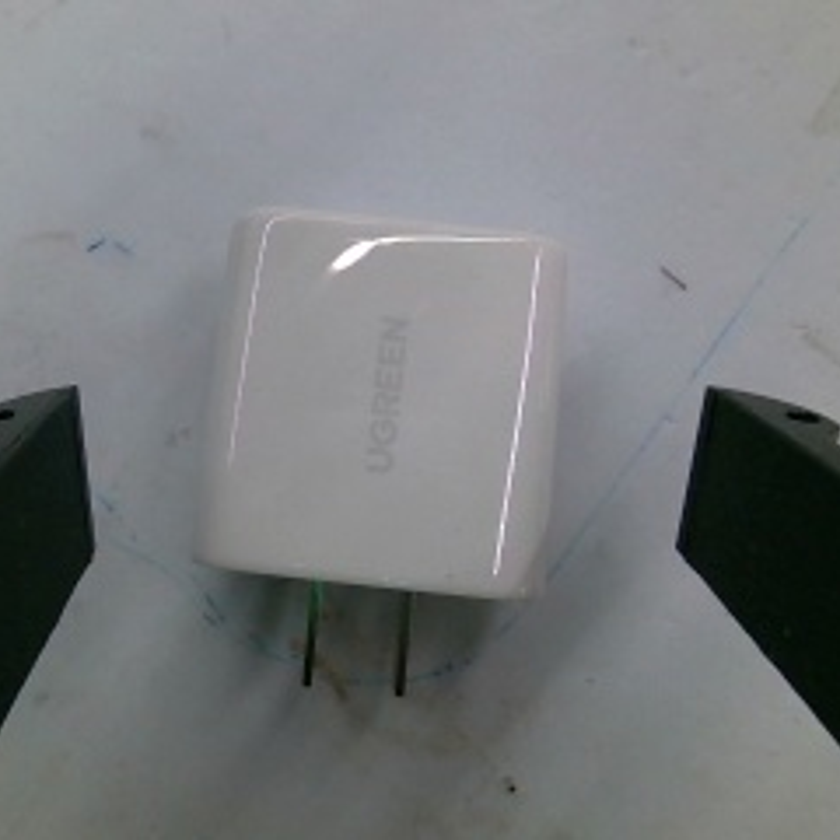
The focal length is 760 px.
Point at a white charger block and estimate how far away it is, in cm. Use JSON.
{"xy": [386, 362], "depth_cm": 9.8}
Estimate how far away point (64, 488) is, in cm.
9.4
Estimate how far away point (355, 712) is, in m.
0.119
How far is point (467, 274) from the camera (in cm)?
9.9
